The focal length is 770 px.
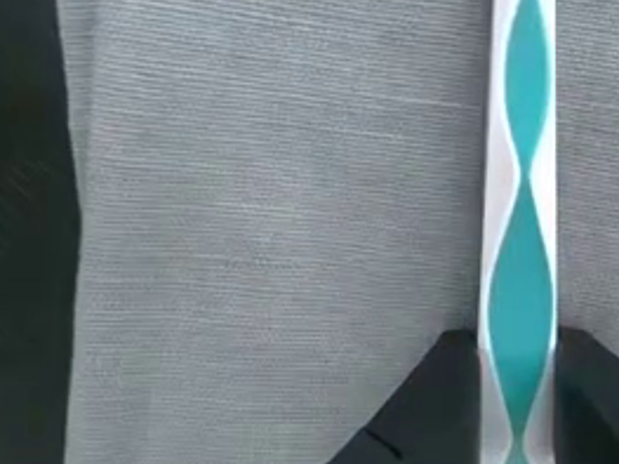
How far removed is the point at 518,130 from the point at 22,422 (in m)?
0.088

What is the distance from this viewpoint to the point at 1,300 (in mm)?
123

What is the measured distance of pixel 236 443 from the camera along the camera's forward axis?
0.112 metres

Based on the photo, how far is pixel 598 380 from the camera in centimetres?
8.3

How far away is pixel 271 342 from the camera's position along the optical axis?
0.109 m

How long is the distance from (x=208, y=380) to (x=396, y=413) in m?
0.039

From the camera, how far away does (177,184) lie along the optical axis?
4.15 inches

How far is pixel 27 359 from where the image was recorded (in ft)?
0.408

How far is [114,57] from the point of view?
103 millimetres

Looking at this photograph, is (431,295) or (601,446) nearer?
(601,446)

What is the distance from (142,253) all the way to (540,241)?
5.2 cm

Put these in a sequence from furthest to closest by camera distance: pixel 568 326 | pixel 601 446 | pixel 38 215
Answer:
pixel 38 215 → pixel 568 326 → pixel 601 446

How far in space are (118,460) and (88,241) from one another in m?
0.031

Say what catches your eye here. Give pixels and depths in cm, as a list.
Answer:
- grey napkin (250,128): 10.2 cm
- teal wavy handle (518,102): 9.1 cm

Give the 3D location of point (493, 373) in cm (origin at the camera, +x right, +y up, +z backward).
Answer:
(2.4, -1.8, -9.6)

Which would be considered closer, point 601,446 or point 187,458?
point 601,446

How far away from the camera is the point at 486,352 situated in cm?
9.7

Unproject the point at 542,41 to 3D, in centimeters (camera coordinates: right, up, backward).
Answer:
(2.8, 2.3, -9.0)
